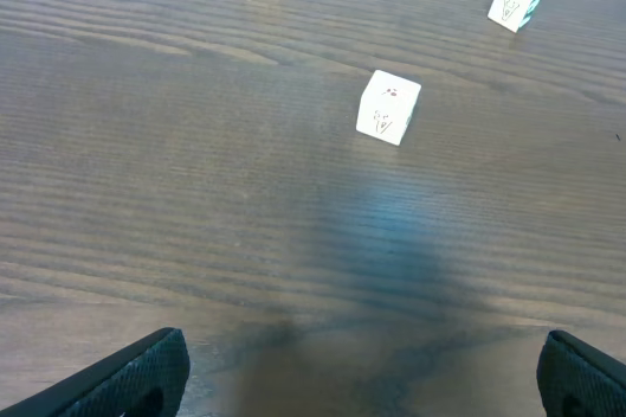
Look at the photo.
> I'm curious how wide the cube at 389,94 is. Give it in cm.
3.2 cm.
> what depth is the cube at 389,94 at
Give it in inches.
9.1 in.
